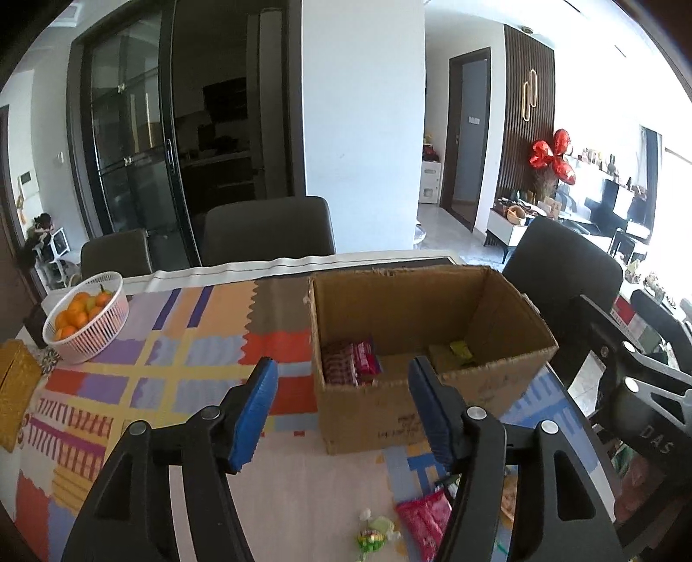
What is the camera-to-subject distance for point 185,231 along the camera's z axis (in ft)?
4.46

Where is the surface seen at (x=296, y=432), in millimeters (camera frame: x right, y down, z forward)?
(-55, 164, 283)

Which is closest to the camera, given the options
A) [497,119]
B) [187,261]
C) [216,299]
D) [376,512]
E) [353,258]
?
[376,512]

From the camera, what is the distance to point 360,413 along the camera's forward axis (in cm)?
19.3

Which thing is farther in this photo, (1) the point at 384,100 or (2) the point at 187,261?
(2) the point at 187,261

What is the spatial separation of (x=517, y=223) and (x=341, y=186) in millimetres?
1583

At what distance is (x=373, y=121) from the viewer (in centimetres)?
106.2

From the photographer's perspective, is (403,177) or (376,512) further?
(403,177)

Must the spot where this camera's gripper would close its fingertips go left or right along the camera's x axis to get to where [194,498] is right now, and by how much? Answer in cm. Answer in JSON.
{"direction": "left", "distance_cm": 3.4}

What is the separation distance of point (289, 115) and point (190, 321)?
1.05m

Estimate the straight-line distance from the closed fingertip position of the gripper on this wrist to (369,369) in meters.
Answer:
0.19

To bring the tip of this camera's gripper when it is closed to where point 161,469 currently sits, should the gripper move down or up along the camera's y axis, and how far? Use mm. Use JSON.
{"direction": "down", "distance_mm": 19}

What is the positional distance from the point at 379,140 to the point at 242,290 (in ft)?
3.35

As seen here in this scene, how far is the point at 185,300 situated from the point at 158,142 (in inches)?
48.32

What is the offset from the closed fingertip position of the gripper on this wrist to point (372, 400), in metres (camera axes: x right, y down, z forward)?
(0.022, 0.042, 0.051)

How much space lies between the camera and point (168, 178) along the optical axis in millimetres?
1164

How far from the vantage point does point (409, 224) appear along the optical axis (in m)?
1.42

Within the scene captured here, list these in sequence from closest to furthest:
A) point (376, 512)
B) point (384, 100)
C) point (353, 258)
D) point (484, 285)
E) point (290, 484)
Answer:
point (376, 512) → point (290, 484) → point (484, 285) → point (353, 258) → point (384, 100)

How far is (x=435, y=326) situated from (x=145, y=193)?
5.611 ft

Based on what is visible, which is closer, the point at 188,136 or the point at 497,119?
the point at 497,119

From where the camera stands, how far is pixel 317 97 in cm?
96.5

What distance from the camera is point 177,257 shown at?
59.09 inches

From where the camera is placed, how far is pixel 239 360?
14.65 inches

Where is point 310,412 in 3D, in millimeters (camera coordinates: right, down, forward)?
(-40, 147, 307)

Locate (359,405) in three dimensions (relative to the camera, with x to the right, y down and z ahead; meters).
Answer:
(0.012, 0.082, 0.183)

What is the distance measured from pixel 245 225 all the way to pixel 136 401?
527 mm

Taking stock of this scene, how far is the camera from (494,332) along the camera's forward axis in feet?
0.99
